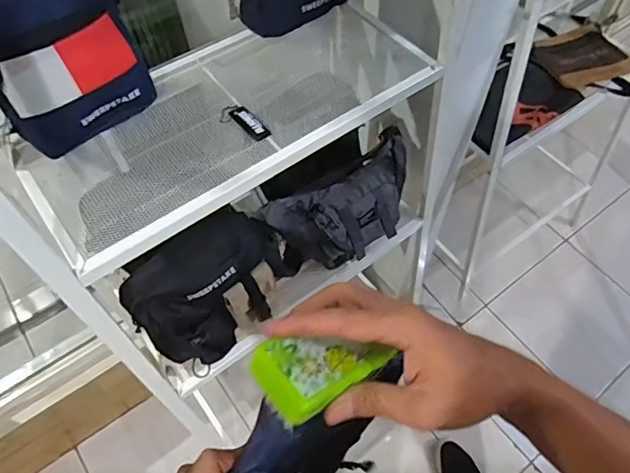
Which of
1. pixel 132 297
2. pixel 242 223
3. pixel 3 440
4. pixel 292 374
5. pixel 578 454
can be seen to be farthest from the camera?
pixel 3 440

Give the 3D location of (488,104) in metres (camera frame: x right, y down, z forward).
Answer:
(0.332, -0.251, 0.934)

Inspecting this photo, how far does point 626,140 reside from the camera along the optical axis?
166.1cm

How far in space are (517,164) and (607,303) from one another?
1.795 ft

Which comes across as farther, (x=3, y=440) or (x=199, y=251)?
(x=3, y=440)

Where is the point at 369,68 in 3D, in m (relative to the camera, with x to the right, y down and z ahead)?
(0.107, -0.330, 0.971)

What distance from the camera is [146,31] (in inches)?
44.46

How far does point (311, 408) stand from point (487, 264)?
136.7 cm

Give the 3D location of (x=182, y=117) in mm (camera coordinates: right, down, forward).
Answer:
(-219, -197, 838)

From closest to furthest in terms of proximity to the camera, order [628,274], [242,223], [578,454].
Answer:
[578,454] < [242,223] < [628,274]

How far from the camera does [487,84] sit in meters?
0.879

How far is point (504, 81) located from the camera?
87.8 cm

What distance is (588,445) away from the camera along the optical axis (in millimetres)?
315

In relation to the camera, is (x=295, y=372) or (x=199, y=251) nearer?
(x=295, y=372)

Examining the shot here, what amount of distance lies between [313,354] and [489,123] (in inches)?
31.72

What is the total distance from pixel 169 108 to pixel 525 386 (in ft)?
2.307

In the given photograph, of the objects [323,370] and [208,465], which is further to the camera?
[208,465]

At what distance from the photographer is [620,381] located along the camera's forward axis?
1477 mm

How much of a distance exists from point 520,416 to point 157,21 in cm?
111.0

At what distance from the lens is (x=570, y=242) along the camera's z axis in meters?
1.667

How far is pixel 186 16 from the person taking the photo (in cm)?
113.8

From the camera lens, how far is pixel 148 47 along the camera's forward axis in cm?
115.8

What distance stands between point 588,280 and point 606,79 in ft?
2.305
